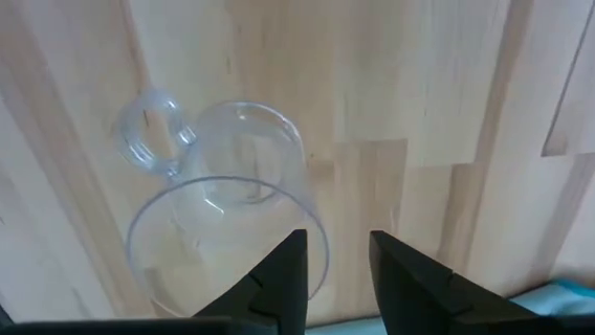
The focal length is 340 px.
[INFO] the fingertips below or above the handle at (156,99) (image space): below
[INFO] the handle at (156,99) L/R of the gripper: left
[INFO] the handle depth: 17 cm
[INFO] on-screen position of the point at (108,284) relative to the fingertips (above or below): below
